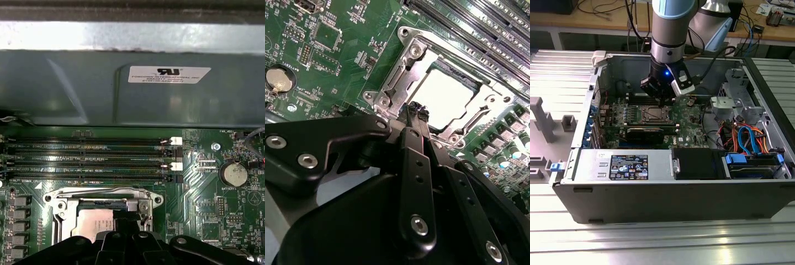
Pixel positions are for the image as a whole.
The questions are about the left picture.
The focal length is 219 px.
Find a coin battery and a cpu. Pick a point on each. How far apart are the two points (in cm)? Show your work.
Coin battery: at (234, 174), depth ≈ 18.5 cm
Cpu: at (93, 225), depth ≈ 17.8 cm
Gap across the image ≈ 12.6 cm
Depth gap = 18.5 - 17.8 = 0.7 cm
Straight-line distance = √(gap across the image² + depth gap²) = √(12.6² + 0.7²) = 12.6 cm
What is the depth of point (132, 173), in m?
0.189
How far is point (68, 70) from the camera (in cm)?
8.5
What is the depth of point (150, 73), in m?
0.086
